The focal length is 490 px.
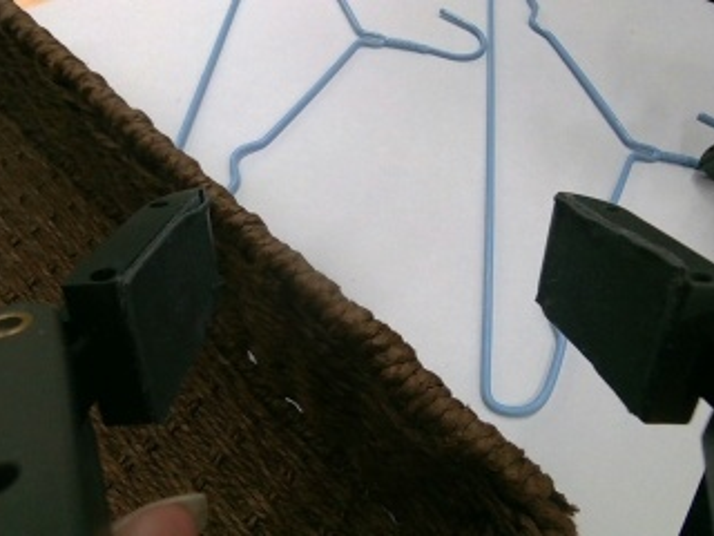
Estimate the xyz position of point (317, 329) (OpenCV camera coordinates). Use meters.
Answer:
(-0.010, 0.015, 0.121)

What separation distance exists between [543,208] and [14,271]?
290 millimetres

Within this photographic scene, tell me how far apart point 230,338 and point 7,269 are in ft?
0.393

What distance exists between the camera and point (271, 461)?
0.654 ft

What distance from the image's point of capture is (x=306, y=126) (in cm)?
31.1

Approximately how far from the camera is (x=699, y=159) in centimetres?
32.7

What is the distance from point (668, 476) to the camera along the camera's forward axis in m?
0.220

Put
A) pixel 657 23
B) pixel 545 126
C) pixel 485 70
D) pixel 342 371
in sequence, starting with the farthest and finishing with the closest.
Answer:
pixel 657 23 → pixel 485 70 → pixel 545 126 → pixel 342 371

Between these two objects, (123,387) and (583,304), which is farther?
(583,304)

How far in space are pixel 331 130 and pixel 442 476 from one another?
24.0 centimetres

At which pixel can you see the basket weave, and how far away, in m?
(326,369), 0.137 m

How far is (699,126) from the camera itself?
0.357 meters

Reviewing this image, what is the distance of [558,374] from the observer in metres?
0.240

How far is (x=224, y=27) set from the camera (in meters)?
0.356

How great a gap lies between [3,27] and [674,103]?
1.373ft

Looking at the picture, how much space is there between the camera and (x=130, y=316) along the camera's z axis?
74mm

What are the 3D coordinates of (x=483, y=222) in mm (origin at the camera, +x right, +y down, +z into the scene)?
(74, -27, 286)

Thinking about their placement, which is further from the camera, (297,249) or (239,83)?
(239,83)
